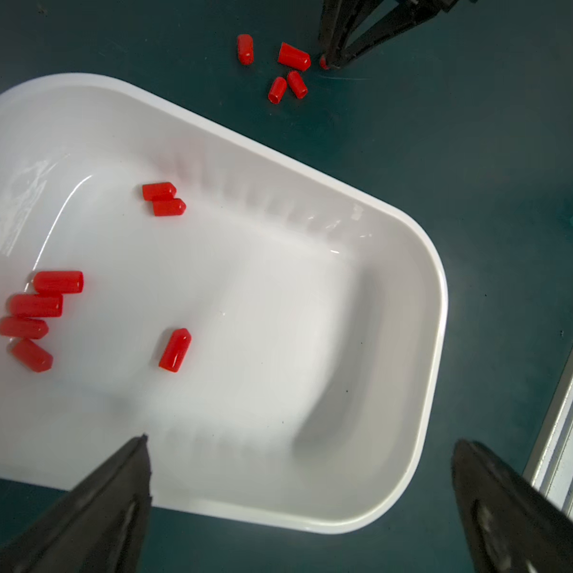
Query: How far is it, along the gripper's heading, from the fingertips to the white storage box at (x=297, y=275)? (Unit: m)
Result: 0.143 m
